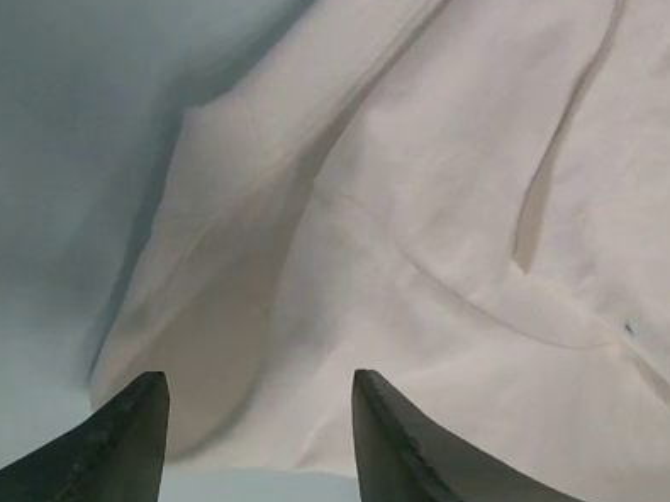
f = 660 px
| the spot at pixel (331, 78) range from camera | 15.5 cm |
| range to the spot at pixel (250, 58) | 14.3 cm |
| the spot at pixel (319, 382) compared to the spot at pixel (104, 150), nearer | The spot at pixel (104, 150) |
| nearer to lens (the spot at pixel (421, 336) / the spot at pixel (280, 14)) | The spot at pixel (280, 14) |
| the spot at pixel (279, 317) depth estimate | 18.0 cm |
